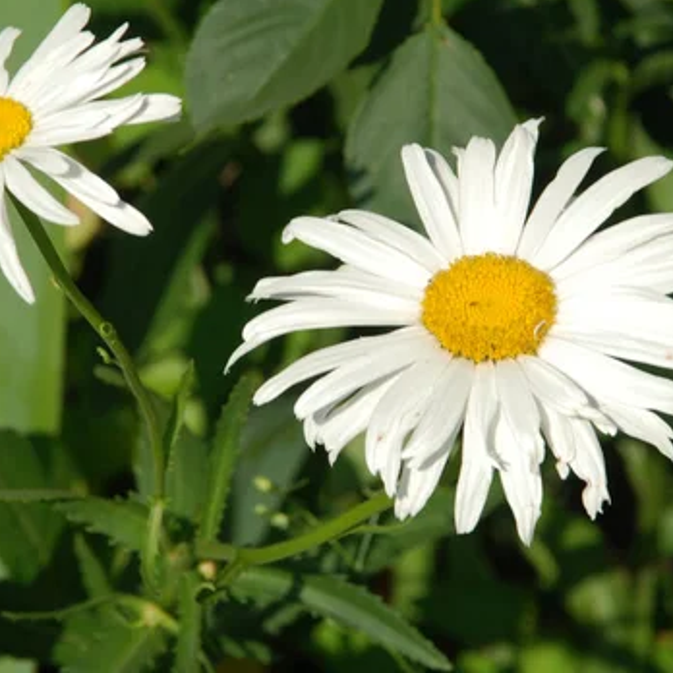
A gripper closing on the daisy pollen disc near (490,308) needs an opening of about 2 centimetres.
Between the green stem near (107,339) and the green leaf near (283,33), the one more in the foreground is the green stem.
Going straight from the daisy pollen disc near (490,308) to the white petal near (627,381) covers 3 centimetres.
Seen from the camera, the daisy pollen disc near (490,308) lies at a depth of 33 centimetres.
